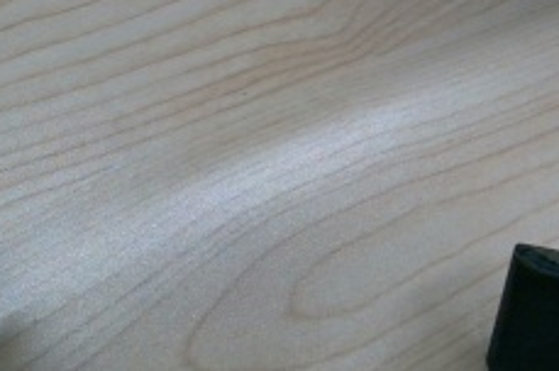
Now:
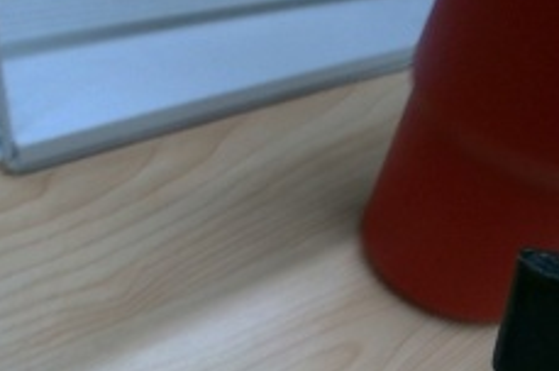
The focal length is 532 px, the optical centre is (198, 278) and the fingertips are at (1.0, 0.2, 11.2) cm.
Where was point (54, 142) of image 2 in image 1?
out of view
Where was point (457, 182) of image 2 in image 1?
out of view
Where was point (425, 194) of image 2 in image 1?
out of view
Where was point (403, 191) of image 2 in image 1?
out of view
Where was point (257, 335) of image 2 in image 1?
[544, 95]
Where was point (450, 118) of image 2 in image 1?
out of view
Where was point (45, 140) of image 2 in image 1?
out of view
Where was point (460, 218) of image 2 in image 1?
out of view
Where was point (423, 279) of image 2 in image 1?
out of view
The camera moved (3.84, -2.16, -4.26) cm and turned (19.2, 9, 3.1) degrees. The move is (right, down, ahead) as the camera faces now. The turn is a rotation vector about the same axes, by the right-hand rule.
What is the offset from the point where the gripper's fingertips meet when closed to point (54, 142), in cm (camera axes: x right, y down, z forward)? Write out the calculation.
Match in image 1: out of view, so can't triangulate
Depth by eye ≈ 22.9 cm
Right of the camera = (x - centre x) · depth / focal length = (54 - 198) · 22.9 / 532 = -6.2 cm
Down from the camera = (y - centre y) · depth / focal length = (142 - 278) · 22.9 / 532 = -5.9 cm
From the fingertips = (right, down, depth) - fingertips = (-6.2, -5.9, 22.9) - (1.0, 0.2, 11.2) = (-7.2, -6.1, 11.7) cm
Between the fingers? no
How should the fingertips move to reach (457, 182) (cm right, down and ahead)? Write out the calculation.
Match in image 1: out of view, so can't triangulate
Depth by eye ≈ 16.6 cm
Right of the camera = (x - centre x) · depth / focal length = (457 - 198) · 16.6 / 532 = 8.1 cm
Down from the camera = (y - centre y) · depth / focal length = (182 - 278) · 16.6 / 532 = -3.0 cm
From the fingertips = (right, down, depth) - fingertips = (8.1, -3.0, 16.6) - (1.0, 0.2, 11.2) = (7.1, -3.2, 5.4) cm
Between the fingers? no
